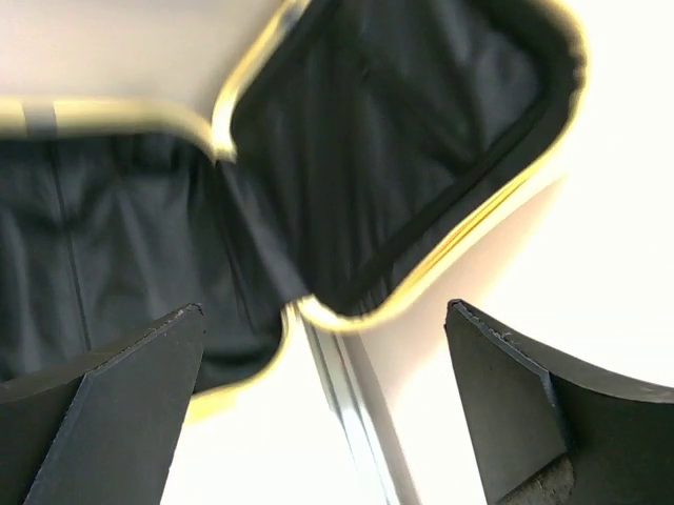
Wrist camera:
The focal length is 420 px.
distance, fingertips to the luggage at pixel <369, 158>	0.347 m
